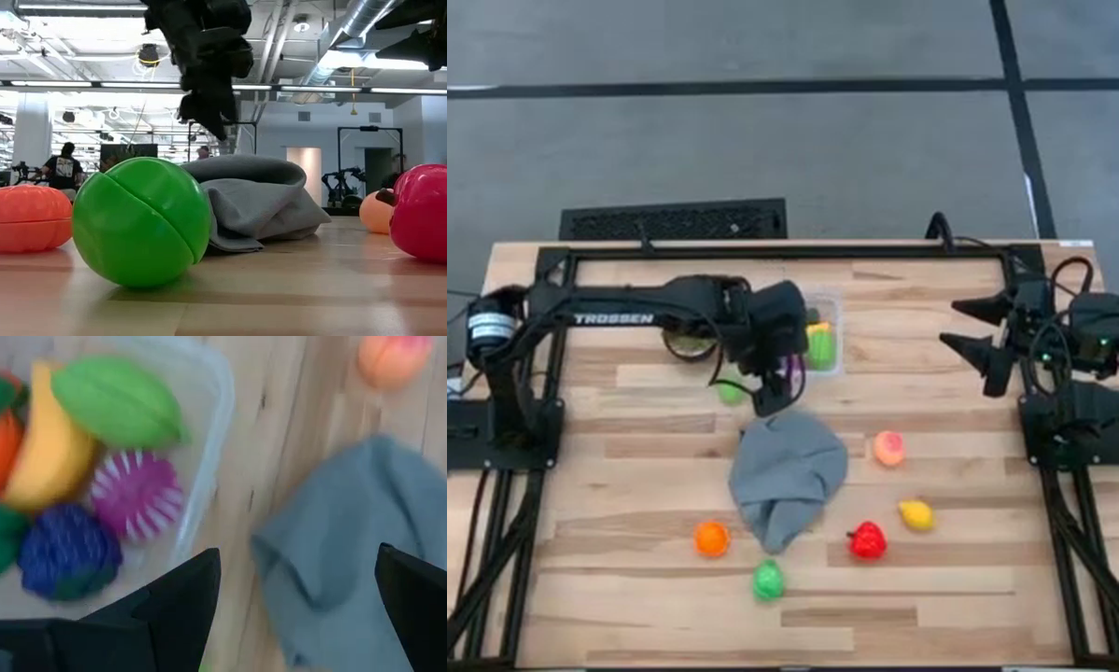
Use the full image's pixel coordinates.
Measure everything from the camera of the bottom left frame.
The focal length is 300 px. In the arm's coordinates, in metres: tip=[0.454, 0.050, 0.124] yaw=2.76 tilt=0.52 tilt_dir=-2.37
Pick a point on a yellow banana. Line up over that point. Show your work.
Yellow banana: at (51, 446)
Where the gripper would land: (245, 550)
Gap right in the image ≈ -0.119 m
Gap up in the image ≈ 0.061 m
Image right, in the arm's axes = (cos(yaw), sin(yaw)) = (cos(2.76), sin(2.76)) = (-0.928, 0.372)
Image up, in the arm's axes = (-sin(yaw), cos(yaw)) = (-0.372, -0.928)
Move = gap right * image right + gap up * image up = -0.119 * (-0.928, 0.372) + 0.061 * (-0.372, -0.928) = (0.088, -0.101) m
Goal = tip + move = (0.454, 0.050) + (0.088, -0.101) = (0.542, -0.051) m
Length of the move = sqrt(0.088^2 + (-0.101)^2) = 0.134 m
Lined up already (within 0.02 m)? 0.134 >= 0.02, so no
